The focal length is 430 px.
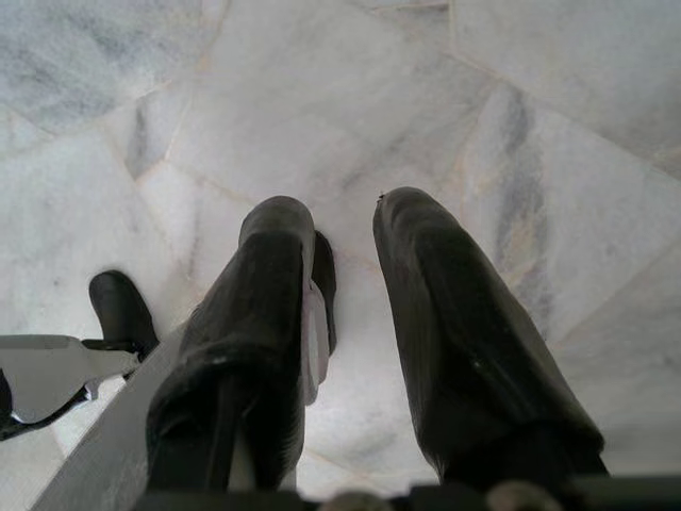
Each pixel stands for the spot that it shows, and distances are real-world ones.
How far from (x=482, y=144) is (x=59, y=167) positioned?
609 millimetres

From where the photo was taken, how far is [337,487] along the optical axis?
668mm

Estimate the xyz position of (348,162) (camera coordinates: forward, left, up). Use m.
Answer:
(0.603, -0.012, 0.123)

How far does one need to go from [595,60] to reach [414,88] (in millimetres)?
251

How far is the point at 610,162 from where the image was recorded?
1.963ft

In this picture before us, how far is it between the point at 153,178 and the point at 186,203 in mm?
60

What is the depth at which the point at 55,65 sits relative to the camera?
1.975 feet

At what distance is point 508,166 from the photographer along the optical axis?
599 millimetres

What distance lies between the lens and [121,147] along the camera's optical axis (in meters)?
0.613

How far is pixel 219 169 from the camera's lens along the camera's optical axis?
2.006 feet

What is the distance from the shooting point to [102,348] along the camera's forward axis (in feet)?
1.659

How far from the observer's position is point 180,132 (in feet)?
1.991

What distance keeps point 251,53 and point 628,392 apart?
0.738 meters

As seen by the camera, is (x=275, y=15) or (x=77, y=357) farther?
(x=275, y=15)

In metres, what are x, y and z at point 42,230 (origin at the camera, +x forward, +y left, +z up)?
(0.634, 0.443, 0.029)

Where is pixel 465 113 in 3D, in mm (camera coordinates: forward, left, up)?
(591, -174, 189)

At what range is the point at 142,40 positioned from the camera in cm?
59.2

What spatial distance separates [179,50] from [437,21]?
0.357m

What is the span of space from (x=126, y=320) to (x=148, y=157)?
0.773 feet

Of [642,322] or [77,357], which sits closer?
[77,357]
